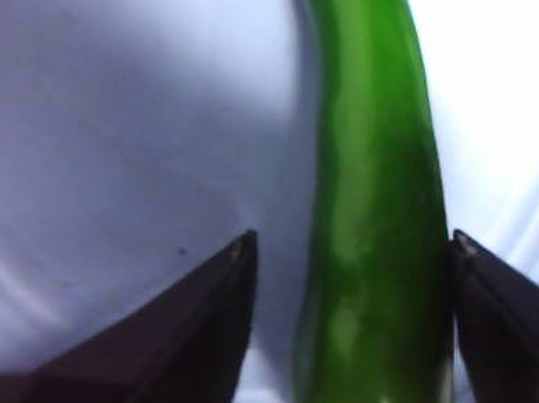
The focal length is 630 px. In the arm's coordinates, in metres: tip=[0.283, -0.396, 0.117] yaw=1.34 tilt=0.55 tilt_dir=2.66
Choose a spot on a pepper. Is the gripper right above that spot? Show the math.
Pepper: pixel (373, 345)
Where the gripper would land: (352, 252)
Offset right in the image ≈ 0.003 m
Offset up in the image ≈ -0.019 m
Image right, in the arm's axes = (cos(yaw), sin(yaw)) = (cos(1.34), sin(1.34)) = (0.229, 0.973)
Image up, in the arm's axes = (-sin(yaw), cos(yaw)) = (-0.973, 0.229)
Move = offset right × image right + offset up × image up = 0.003 × (0.229, 0.973) + (-0.019) × (-0.973, 0.229) = (0.019, -0.001) m
Target = tip + move = (0.283, -0.396) + (0.019, -0.001) = (0.302, -0.397) m
Distance to move = √(0.019² + (-0.001)²) = 0.019 m
Lined up (within 0.02 m)? 0.019 < 0.02, so yes
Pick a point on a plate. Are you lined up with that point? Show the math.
Plate: pixel (136, 3)
Where the gripper would land: (352, 252)
Offset right in the image ≈ -0.061 m
Offset up in the image ≈ 0.079 m
Image right, in the arm's axes = (cos(yaw), sin(yaw)) = (cos(1.34), sin(1.34)) = (0.229, 0.973)
Image up, in the arm's axes = (-sin(yaw), cos(yaw)) = (-0.973, 0.229)
Move = offset right × image right + offset up × image up = -0.061 × (0.229, 0.973) + 0.079 × (-0.973, 0.229) = (-0.091, -0.041) m
Target = tip + move = (0.283, -0.396) + (-0.091, -0.041) = (0.192, -0.437) m
Distance to move = √((-0.091)² + (-0.041)²) = 0.100 m
Lined up (within 0.02 m)? 0.100 ≥ 0.02, so no
